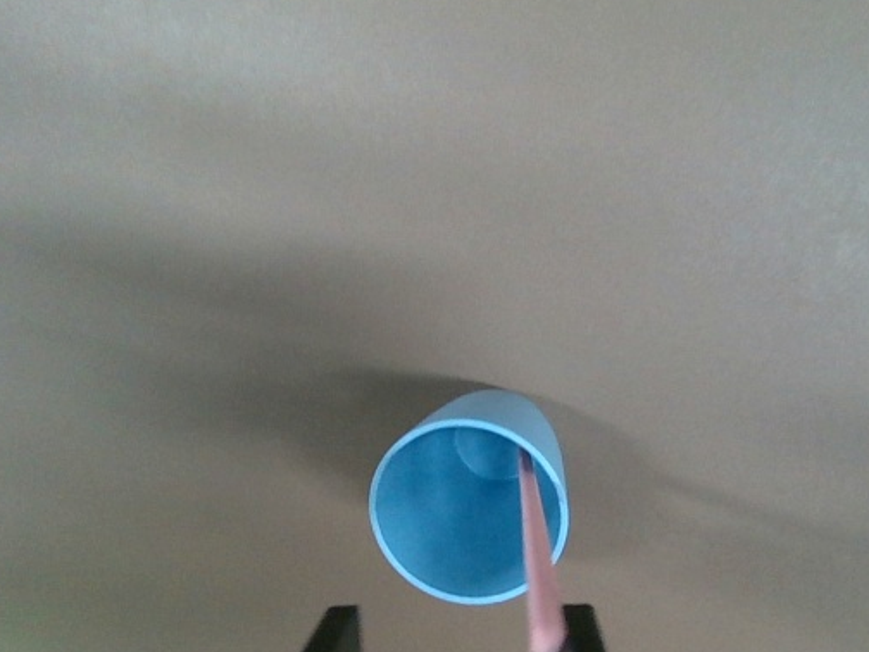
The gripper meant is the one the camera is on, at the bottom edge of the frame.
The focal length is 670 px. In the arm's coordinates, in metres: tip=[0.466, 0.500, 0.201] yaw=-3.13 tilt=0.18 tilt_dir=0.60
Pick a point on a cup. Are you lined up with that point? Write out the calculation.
Cup: pixel (468, 516)
Spot straight below the gripper: (520, 469)
Error right in the picture ≈ -0.031 m
Error up in the picture ≈ -0.039 m
Picture right, in the arm's axes = (cos(yaw), sin(yaw)) = (cos(-3.13), sin(-3.13)) = (-1.000, -0.012)
Picture up, in the arm's axes = (-sin(yaw), cos(yaw)) = (0.012, -1.000)
Move = error right × picture right + error up × picture up = -0.031 × (-1.000, -0.012) + (-0.039) × (0.012, -1.000) = (0.031, 0.039) m
Target = tip + move = (0.466, 0.500) + (0.031, 0.039) = (0.497, 0.539) m
Distance to move = √(0.031² + 0.039²) = 0.050 m
Lined up (within 0.02 m)? 0.050 ≥ 0.02, so no
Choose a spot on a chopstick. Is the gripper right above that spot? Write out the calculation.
Chopstick: pixel (540, 563)
Spot straight below the gripper: (520, 469)
Error right in the picture ≈ 0.016 m
Error up in the picture ≈ 0.002 m
Picture right, in the arm's axes = (cos(yaw), sin(yaw)) = (cos(-3.13), sin(-3.13)) = (-1.000, -0.012)
Picture up, in the arm's axes = (-sin(yaw), cos(yaw)) = (0.012, -1.000)
Move = error right × picture right + error up × picture up = 0.016 × (-1.000, -0.012) + 0.002 × (0.012, -1.000) = (-0.016, -0.002) m
Target = tip + move = (0.466, 0.500) + (-0.016, -0.002) = (0.450, 0.498) m
Distance to move = √((-0.016)² + (-0.002)²) = 0.016 m
Lined up (within 0.02 m)? 0.016 < 0.02, so yes
